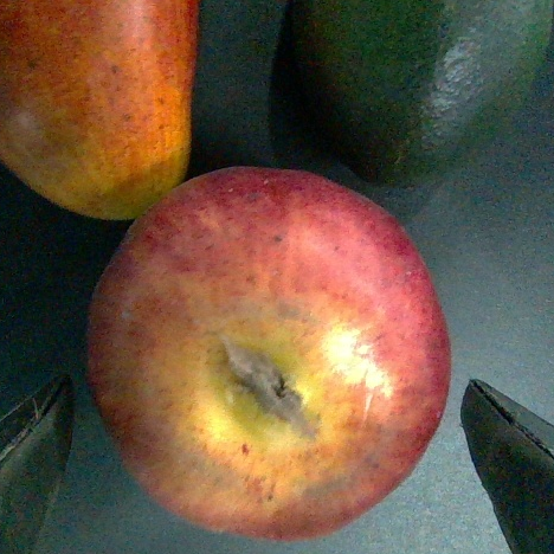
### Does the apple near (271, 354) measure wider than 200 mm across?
no

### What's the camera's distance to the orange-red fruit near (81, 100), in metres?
0.098

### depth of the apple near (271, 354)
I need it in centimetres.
7.4

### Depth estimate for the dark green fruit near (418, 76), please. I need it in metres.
0.099

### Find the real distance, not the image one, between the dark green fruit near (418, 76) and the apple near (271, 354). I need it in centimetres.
6.9

